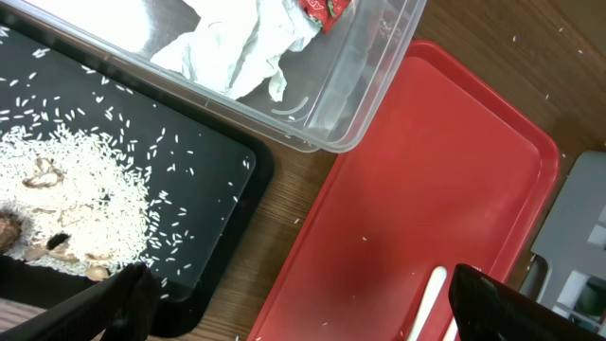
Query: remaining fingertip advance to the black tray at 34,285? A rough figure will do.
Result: Estimated 11 cm.
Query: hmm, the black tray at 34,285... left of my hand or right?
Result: Left, no doubt.
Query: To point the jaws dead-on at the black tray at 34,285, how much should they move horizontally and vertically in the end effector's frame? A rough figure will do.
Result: You'd move 22 cm to the left and 12 cm down.
